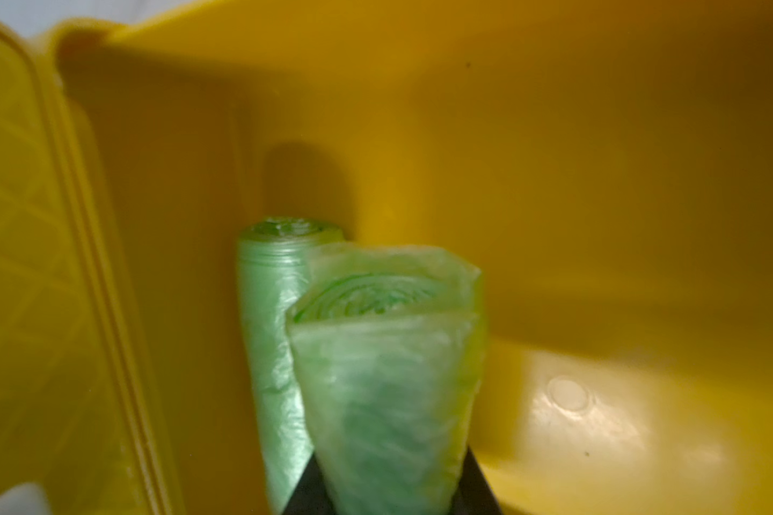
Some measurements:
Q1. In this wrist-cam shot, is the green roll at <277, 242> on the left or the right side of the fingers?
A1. left

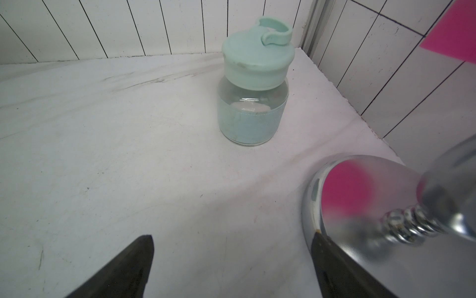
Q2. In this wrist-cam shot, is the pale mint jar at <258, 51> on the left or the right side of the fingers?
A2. right

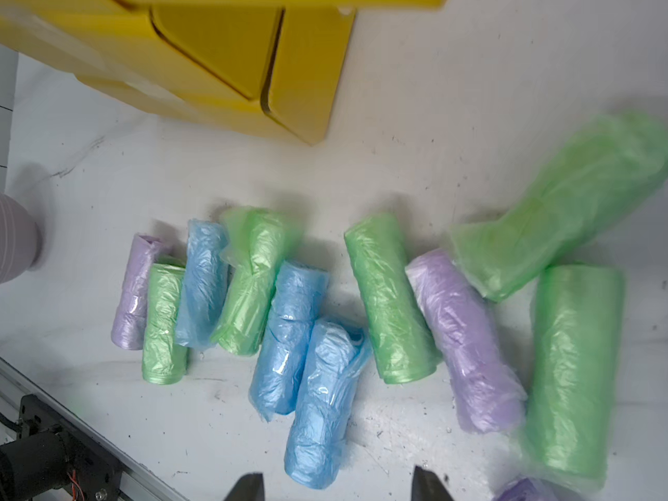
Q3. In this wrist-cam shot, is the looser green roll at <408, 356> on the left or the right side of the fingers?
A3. right

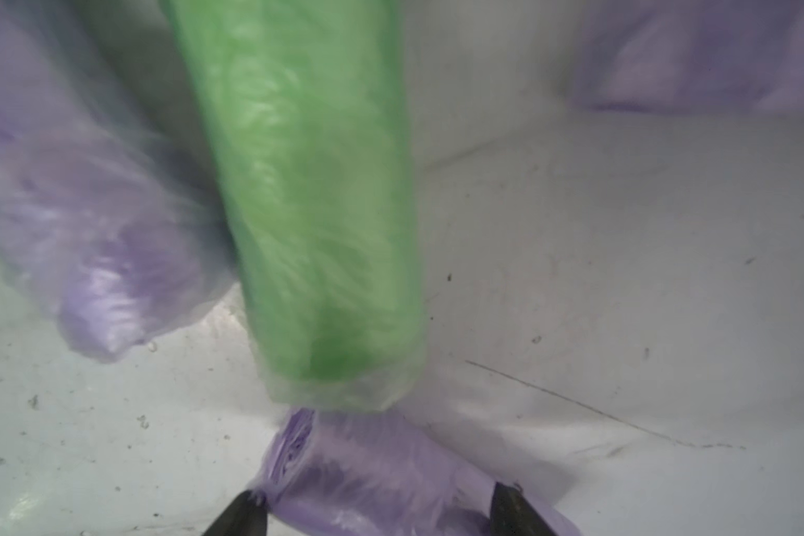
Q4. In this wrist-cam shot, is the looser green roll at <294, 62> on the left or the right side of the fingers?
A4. left

